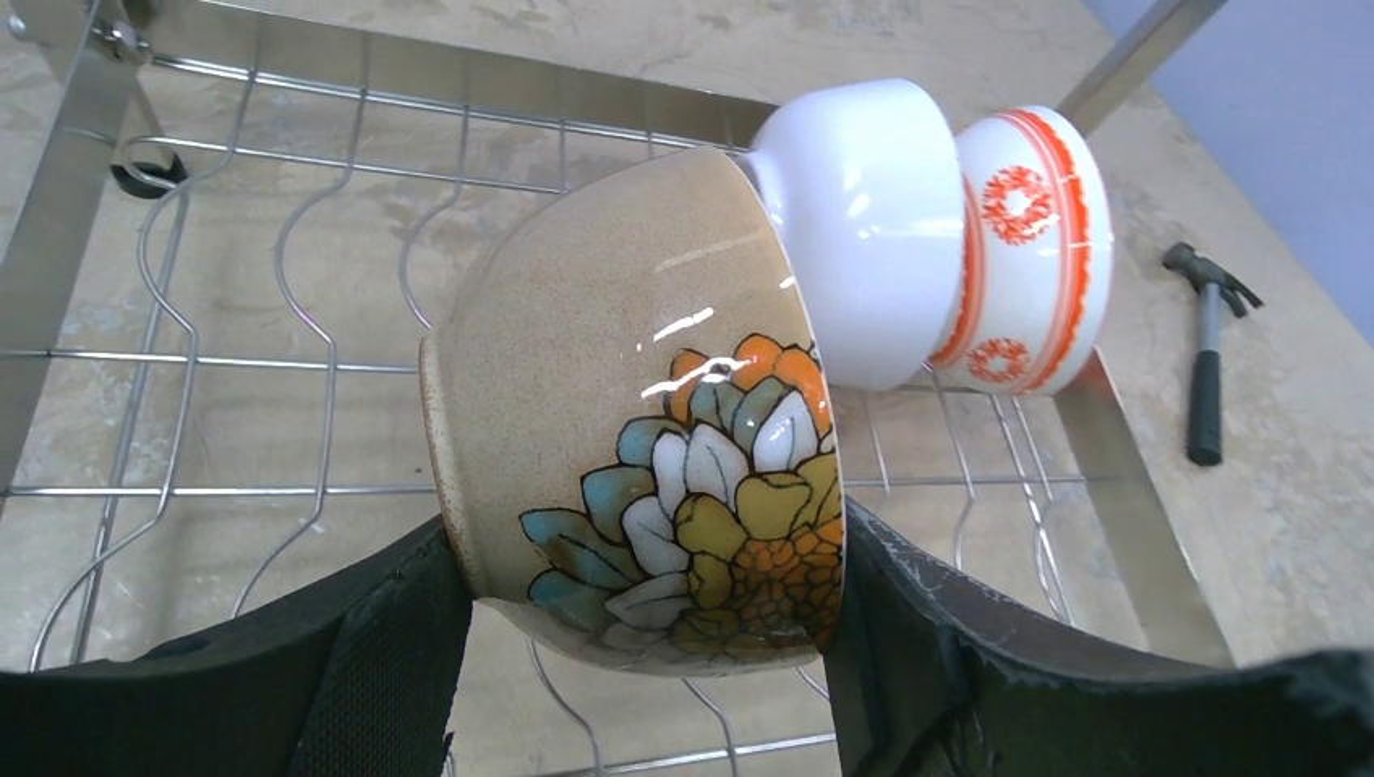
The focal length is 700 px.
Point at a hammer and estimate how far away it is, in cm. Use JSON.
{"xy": [1214, 282], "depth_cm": 45.6}
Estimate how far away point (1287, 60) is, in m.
0.528
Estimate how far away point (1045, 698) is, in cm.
6.0
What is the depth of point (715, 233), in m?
0.108
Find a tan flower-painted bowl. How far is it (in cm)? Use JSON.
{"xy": [627, 395], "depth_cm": 10.2}
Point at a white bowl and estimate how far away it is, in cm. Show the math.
Pixel: (851, 157)
Edges: (822, 90), (930, 352)
Span in pixels = sqrt((930 - 822)**2 + (352 - 90)**2) = 283 px
Real span ~ 9.1 cm
Distance = focal length * real span / span in pixels = 700 * 9.1 / 283 = 22.5 cm
